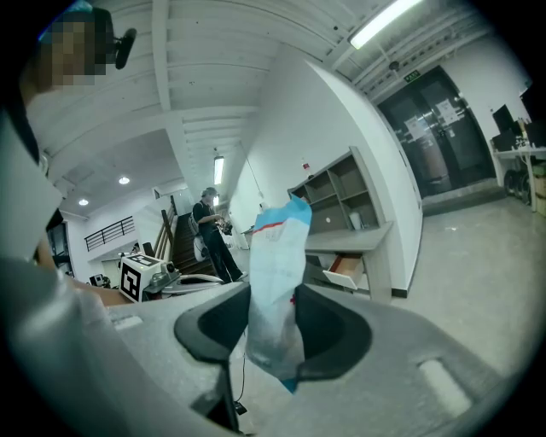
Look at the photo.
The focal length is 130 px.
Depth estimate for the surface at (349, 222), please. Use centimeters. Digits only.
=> 98.1
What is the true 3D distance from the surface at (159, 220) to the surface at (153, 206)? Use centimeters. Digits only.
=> 53.1
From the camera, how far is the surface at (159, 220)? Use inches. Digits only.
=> 141.2
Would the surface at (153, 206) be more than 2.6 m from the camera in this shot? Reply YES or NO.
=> YES
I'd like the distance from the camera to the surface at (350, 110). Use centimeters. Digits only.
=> 72.2
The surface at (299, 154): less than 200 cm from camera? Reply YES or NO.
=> YES
